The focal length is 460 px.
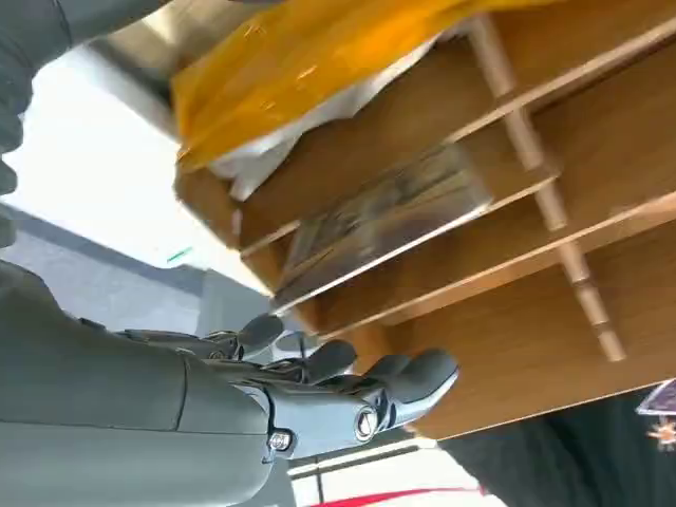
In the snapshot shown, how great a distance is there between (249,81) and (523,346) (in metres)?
0.167

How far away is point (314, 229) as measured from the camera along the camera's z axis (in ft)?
0.462

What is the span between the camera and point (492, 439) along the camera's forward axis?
678 millimetres

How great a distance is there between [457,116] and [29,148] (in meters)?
0.157

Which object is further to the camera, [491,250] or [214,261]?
[214,261]

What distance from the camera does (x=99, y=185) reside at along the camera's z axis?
0.626ft

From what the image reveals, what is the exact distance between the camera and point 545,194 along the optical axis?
0.467 feet

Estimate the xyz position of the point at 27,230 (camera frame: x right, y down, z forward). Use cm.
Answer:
(-97.6, -7.2, 138.9)

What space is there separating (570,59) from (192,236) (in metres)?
0.181

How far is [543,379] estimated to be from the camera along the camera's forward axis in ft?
0.678

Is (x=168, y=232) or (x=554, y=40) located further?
(x=168, y=232)

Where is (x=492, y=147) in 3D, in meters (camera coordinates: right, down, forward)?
(0.049, -0.034, 0.149)

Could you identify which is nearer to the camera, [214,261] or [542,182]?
[542,182]

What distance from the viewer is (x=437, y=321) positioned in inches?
9.57

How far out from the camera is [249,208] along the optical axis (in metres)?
0.167

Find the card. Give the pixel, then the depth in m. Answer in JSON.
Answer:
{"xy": [377, 217], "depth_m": 0.119}

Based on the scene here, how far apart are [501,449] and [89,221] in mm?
657

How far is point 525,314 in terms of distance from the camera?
0.728ft
